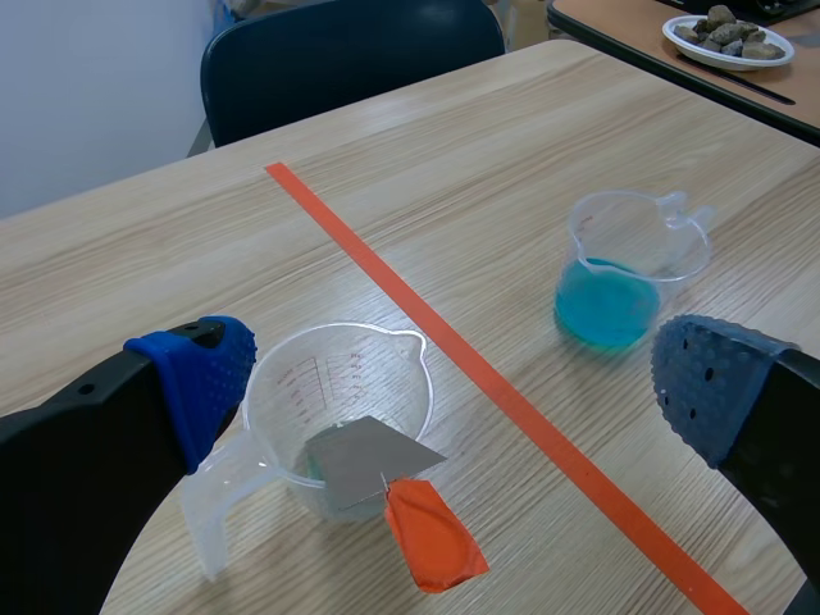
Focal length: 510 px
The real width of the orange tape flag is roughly two centimetres.
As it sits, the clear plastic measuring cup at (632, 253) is eight centimetres tall.
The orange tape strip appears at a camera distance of twenty-eight centimetres.
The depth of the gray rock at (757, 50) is seventy-two centimetres.
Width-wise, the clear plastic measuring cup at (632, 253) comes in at eight centimetres.
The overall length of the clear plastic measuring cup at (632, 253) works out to eleven centimetres.
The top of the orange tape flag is sixteen centimetres above the table.
